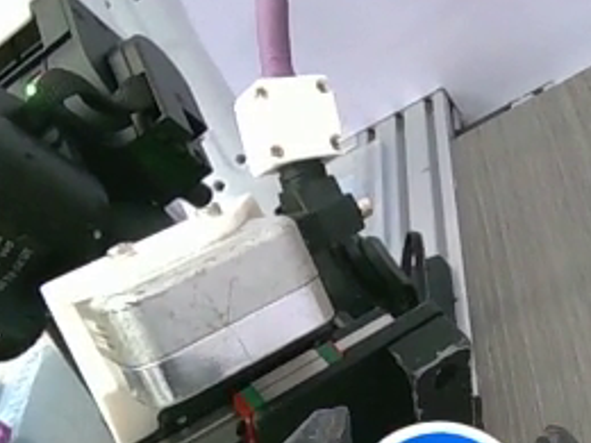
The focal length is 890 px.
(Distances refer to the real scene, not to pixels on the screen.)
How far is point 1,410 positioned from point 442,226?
489 mm

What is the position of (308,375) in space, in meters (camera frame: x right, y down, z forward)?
(0.003, 0.039, 0.226)

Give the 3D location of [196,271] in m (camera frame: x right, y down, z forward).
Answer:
(-0.018, 0.010, 0.172)

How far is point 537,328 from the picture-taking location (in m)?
0.52

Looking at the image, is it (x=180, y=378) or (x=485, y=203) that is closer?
(x=180, y=378)

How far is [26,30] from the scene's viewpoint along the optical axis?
35.5 cm

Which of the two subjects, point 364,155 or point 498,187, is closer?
point 498,187

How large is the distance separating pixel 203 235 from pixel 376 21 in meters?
0.59

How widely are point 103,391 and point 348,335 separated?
0.206ft

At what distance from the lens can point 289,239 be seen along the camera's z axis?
0.18 metres

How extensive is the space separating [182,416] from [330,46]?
23.00 inches

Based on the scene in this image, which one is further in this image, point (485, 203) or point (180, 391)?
point (485, 203)

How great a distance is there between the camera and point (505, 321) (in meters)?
0.54

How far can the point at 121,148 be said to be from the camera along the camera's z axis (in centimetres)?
30.2

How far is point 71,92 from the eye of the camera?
301mm

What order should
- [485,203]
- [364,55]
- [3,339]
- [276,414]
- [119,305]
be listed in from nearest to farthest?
1. [119,305]
2. [276,414]
3. [3,339]
4. [485,203]
5. [364,55]

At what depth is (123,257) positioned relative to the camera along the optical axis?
186mm

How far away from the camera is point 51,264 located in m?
0.26

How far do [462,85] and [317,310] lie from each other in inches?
24.55

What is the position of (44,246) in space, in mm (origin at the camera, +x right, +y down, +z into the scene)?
(-66, 8, 253)

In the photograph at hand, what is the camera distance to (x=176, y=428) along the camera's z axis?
8.63 inches

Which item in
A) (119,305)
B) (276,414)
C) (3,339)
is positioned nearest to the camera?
(119,305)

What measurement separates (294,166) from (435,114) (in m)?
0.58
